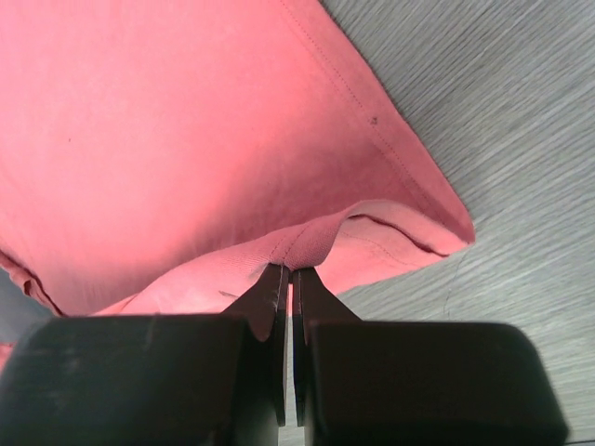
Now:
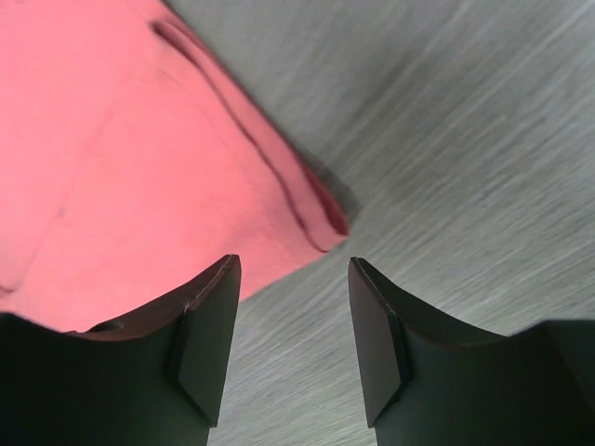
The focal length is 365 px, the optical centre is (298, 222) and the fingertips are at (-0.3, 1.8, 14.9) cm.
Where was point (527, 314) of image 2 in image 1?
out of view
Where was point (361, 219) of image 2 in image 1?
[493, 222]
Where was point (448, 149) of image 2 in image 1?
out of view
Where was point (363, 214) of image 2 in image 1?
[497, 218]
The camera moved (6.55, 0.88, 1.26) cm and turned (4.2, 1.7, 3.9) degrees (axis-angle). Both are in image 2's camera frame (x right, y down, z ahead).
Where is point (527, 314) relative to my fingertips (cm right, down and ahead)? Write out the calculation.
Match in image 1: out of view, so can't triangulate
Depth by eye ≈ 16.2 cm
Right of the camera = (x - centre x) * depth / focal length = (527 - 298) * 16.2 / 365 = 10.2 cm
Down from the camera = (y - centre y) * depth / focal length = (314 - 222) * 16.2 / 365 = 4.1 cm
From the fingertips = (right, down, depth) - fingertips = (10.2, 4.1, 16.2) - (-0.3, 1.8, 14.9) = (10.5, 2.3, 1.3) cm
If I closed now, would that point be between the fingertips? no
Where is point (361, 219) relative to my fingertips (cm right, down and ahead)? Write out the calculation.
Match in image 1: (493, 222)
Lens distortion: small
With the camera's turn undone = (493, 222) rotated by (-4.2, -1.7, -3.9) degrees = (480, 236)
Parallax in x = 480 - 361 = 119 px
Pixels from centre = 480 - 298 = 182 px
Depth = (focal length * move right - pixels from centre * move ahead) / parallax = (365 * 6.55 - 182 * 1.26) / 119 = (2390.75 - 229.32) / 119 = 2161.43 / 119 = 18.2 cm
Right of the camera = (x - centre x) * depth / focal length = (361 - 298) * 18.2 / 365 = 3.1 cm
Down from the camera = (y - centre y) * depth / focal length = (219 - 222) * 18.2 / 365 = -0.1 cm
From the fingertips = (right, down, depth) - fingertips = (3.1, -0.1, 18.2) - (-0.3, 1.8, 14.9) = (3.4, -1.9, 3.3) cm
If I closed now, would that point be between the fingertips? no
